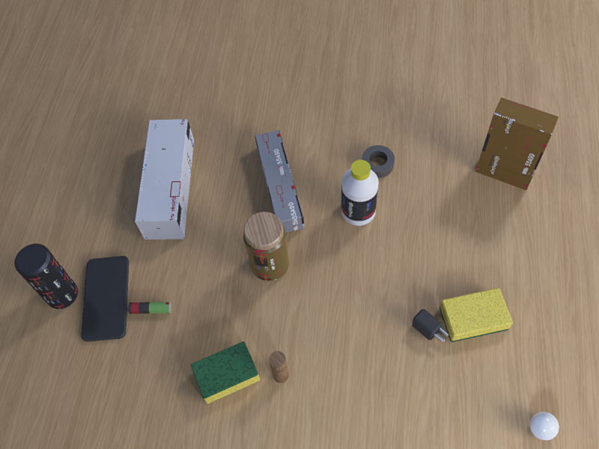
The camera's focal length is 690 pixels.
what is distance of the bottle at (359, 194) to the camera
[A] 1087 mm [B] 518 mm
A
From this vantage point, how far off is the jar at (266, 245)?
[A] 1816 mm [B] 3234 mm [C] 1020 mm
C
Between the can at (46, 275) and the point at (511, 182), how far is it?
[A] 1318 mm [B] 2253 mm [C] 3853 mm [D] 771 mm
D
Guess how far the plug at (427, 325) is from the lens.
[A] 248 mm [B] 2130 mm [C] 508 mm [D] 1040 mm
D
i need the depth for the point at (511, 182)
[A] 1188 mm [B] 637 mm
A
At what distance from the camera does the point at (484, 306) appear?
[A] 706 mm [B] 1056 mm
B
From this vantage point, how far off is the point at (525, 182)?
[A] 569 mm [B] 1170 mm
B
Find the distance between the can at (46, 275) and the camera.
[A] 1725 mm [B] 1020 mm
B
